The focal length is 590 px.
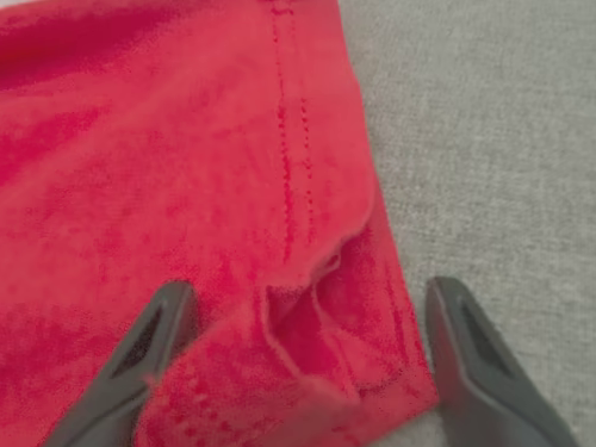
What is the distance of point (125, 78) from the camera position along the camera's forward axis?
137 millimetres

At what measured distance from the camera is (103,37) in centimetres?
14.1

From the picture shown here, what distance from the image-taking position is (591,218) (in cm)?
10.5

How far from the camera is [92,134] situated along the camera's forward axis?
0.13 metres

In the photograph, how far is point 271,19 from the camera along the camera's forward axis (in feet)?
0.46

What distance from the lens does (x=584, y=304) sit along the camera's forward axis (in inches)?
3.69

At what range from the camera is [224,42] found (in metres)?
0.14
